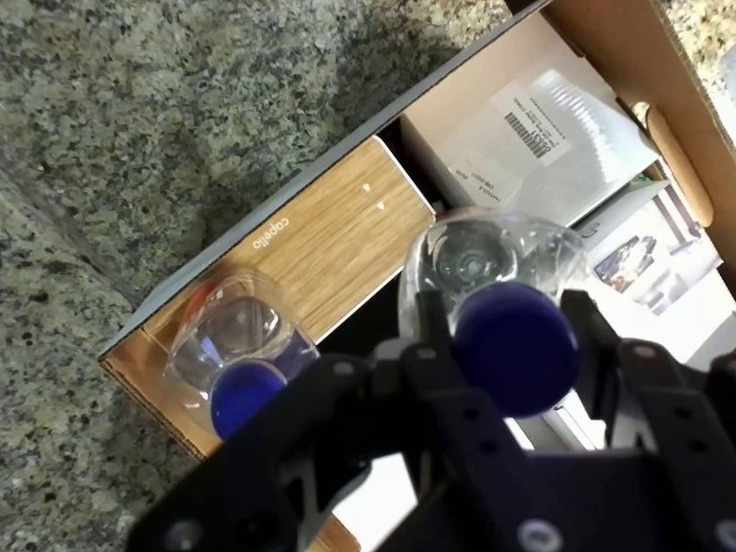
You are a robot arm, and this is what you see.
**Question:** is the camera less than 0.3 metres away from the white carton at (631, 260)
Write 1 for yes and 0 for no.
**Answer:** 0

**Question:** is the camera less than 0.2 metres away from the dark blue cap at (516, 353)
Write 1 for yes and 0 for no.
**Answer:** 1

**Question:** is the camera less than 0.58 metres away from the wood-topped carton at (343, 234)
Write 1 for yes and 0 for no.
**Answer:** 1

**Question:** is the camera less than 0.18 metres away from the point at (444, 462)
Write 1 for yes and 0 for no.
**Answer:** 1

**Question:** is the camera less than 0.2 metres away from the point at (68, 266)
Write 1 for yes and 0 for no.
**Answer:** 0

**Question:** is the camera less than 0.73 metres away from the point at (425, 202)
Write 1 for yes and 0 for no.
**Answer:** 1

